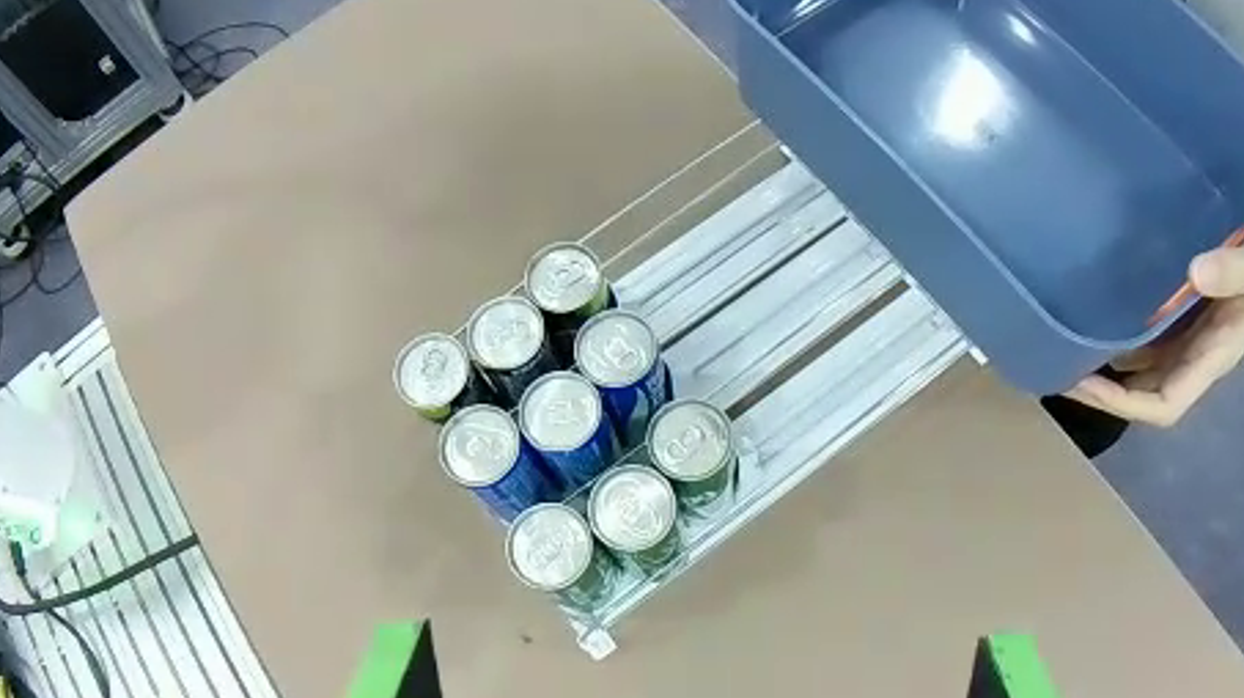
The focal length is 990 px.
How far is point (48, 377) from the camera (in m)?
0.93
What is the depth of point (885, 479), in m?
0.71
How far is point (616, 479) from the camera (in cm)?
57.9
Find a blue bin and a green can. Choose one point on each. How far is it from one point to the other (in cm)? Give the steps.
Blue bin: at (1020, 114), depth ≈ 52.9 cm
Green can: at (690, 430), depth ≈ 58.8 cm
Offset across the image ≈ 26.1 cm
Depth offset = 58.8 - 52.9 = 5.9 cm
Distance = √(offset across the image² + depth offset²) = √(26.1² + 5.9²) = 26.8 cm
